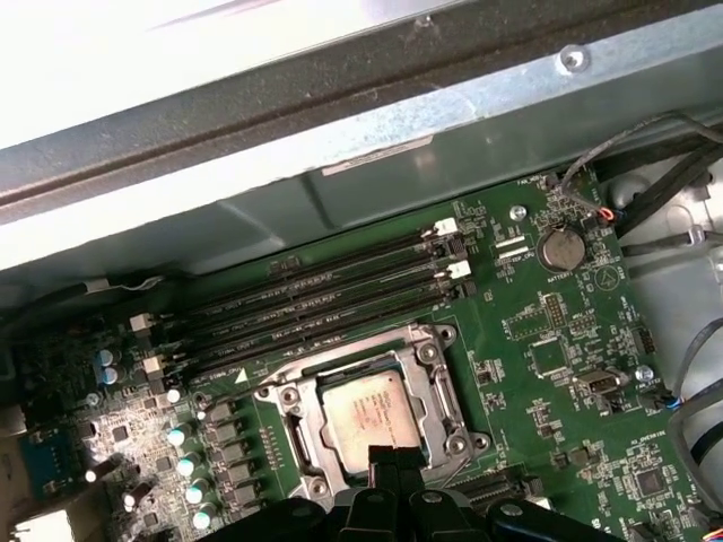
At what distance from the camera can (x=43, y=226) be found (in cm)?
7.2

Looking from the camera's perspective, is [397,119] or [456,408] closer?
[397,119]

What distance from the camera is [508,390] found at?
219 mm

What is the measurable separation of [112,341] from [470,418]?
18.2 centimetres

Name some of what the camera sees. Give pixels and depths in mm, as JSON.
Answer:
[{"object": "chip", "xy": [364, 417], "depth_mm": 211}]

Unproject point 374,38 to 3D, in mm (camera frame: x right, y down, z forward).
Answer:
(2, -38, 71)

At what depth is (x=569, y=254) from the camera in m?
0.215

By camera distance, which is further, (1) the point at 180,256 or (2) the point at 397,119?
(1) the point at 180,256

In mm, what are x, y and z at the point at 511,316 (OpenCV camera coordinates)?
(74, 20, 220)

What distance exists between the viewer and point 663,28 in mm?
73

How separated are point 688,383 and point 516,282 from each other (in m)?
0.109

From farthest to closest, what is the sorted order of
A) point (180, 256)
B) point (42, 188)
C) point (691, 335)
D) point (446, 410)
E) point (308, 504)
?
point (691, 335) → point (446, 410) → point (180, 256) → point (308, 504) → point (42, 188)

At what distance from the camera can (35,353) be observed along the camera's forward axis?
0.723ft

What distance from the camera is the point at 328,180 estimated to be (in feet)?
0.413

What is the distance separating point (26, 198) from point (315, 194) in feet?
0.254

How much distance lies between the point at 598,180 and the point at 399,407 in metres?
0.160

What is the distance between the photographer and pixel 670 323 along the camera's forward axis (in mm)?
234

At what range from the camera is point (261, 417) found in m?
0.219
